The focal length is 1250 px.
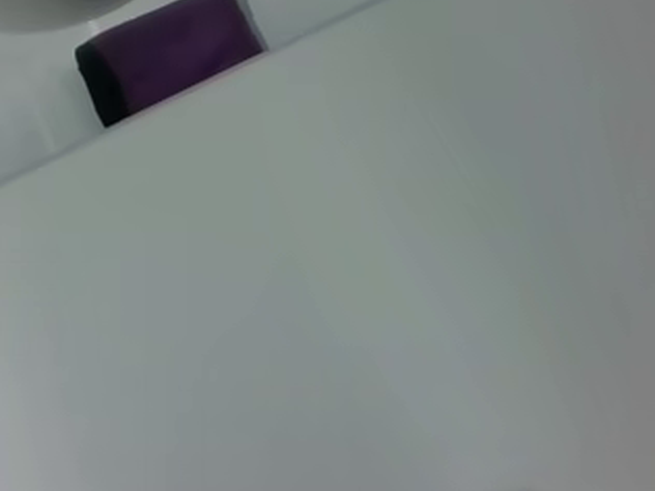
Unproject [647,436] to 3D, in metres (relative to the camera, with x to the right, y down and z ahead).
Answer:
(0.055, 0.033, 0.220)

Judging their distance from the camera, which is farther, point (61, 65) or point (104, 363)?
point (61, 65)

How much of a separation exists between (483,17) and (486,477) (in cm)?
8.3

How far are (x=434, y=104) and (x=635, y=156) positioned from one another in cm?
3.7

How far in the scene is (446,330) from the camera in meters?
0.221

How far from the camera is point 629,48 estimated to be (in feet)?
0.764

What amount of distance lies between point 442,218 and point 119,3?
58.1cm

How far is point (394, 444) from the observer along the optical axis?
0.712 feet

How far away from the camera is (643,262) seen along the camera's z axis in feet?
0.741

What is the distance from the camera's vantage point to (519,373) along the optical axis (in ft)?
0.724

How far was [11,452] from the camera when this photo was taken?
0.695 feet

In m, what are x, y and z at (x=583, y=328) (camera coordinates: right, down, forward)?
(0.045, 0.014, 0.223)

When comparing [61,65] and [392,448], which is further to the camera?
[61,65]

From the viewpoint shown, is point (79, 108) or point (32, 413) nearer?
point (32, 413)

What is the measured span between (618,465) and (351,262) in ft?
0.187

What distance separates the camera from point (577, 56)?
232 millimetres

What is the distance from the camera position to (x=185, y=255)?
0.722 feet

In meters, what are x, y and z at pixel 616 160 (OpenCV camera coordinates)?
(0.052, -0.015, 0.229)

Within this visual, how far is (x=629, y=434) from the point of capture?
220 millimetres

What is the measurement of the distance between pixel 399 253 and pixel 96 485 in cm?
6.6
